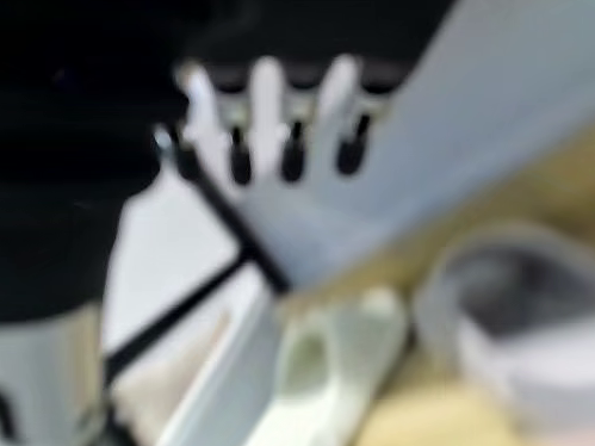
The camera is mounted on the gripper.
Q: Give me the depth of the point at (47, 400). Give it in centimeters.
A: 8.3 cm from the camera.
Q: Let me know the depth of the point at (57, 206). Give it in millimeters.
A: About 61 mm.
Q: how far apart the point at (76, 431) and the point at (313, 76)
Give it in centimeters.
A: Close to 12.7 cm.
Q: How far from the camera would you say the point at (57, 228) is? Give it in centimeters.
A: Roughly 6.5 cm from the viewpoint.
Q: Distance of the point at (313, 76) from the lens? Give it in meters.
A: Maybe 0.099 m.
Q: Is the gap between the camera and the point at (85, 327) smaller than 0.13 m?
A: Yes
